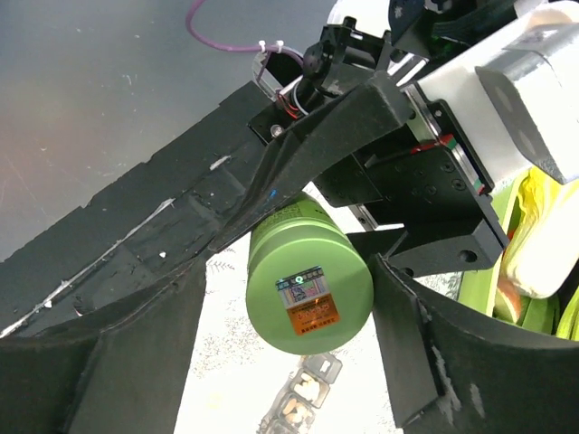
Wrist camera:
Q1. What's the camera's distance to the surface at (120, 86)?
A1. 42 centimetres

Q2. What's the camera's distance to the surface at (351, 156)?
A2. 19 centimetres

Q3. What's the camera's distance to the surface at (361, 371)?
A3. 42 centimetres

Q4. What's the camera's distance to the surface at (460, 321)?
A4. 8 centimetres

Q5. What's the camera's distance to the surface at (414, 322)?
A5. 9 centimetres

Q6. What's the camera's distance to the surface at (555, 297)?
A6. 46 centimetres

